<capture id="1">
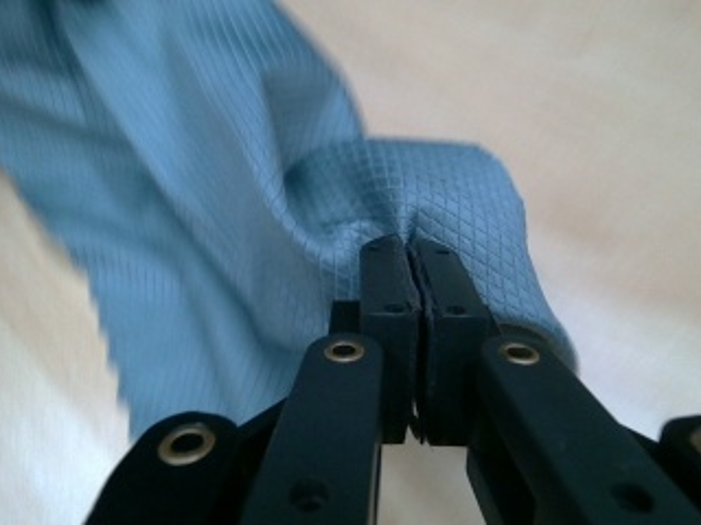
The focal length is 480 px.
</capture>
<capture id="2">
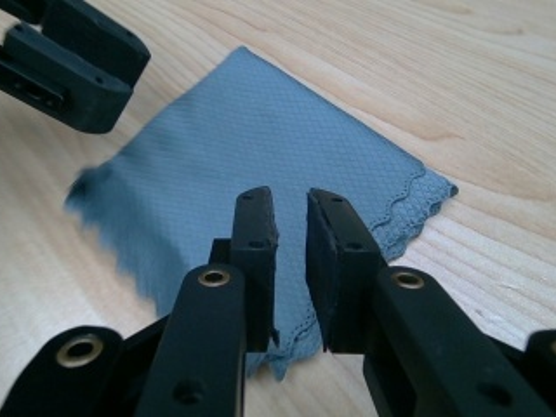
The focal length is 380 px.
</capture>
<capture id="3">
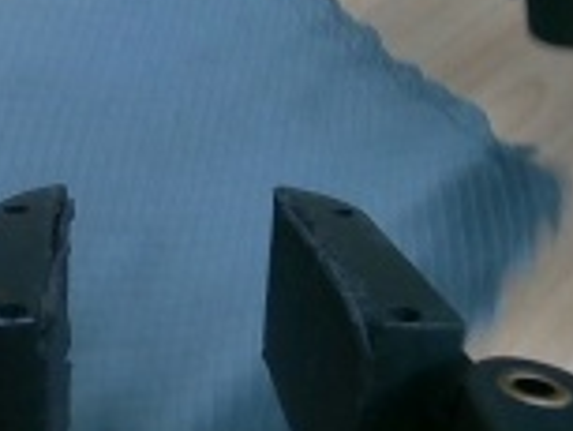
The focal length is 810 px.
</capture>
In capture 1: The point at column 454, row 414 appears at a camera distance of 3.2 inches.
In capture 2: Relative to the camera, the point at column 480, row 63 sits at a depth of 8.5 inches.
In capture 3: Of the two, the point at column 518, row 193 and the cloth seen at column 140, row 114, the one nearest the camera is the cloth seen at column 140, row 114.
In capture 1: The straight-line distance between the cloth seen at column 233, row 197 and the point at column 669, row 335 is 5.9 inches.
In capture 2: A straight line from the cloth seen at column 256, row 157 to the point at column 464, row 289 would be 4.1 inches long.
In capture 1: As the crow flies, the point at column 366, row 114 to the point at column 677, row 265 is 5.4 inches.
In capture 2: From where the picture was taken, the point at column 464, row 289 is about 5.9 inches away.
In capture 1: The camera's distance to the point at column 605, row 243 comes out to 6.9 inches.
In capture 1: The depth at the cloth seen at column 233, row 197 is 5.3 inches.
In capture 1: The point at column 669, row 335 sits 6.2 inches from the camera.
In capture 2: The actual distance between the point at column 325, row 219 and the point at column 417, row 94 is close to 5.9 inches.
